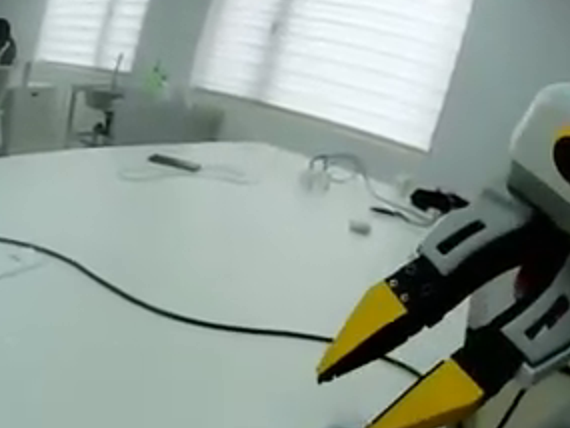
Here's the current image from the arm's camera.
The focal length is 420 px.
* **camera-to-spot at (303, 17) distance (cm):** 258
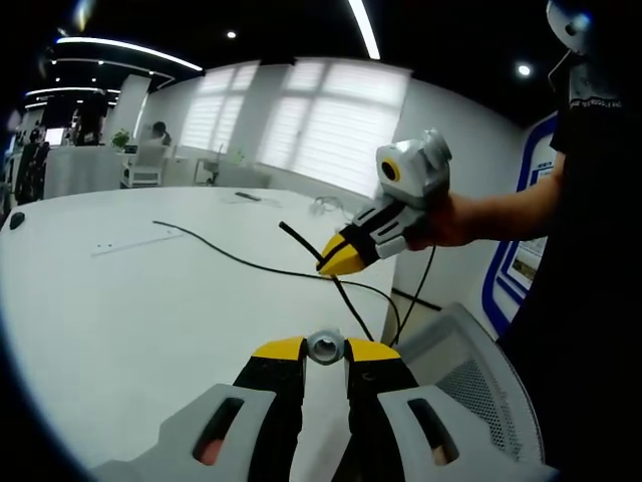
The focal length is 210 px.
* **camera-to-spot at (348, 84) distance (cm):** 221
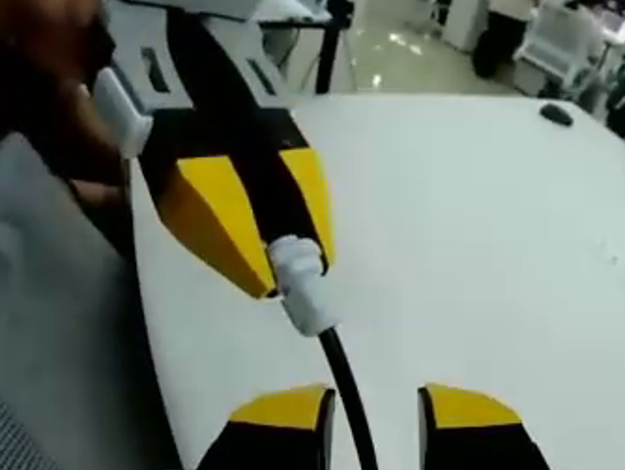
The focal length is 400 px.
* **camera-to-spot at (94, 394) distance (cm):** 26
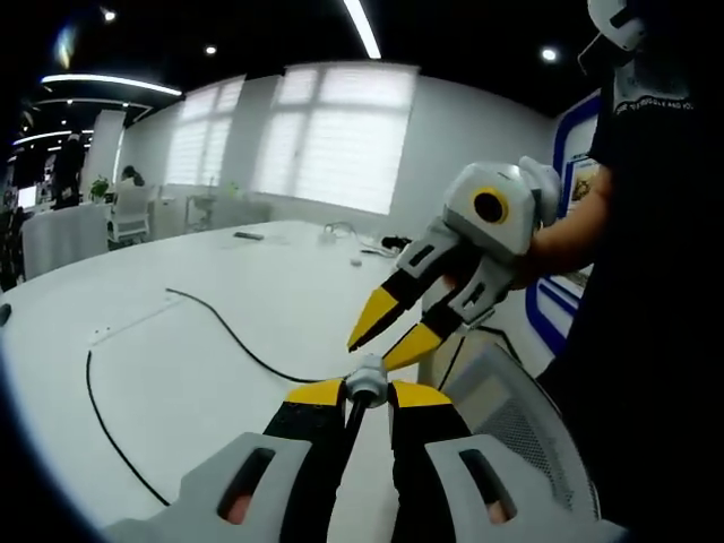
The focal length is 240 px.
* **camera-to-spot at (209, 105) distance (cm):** 260
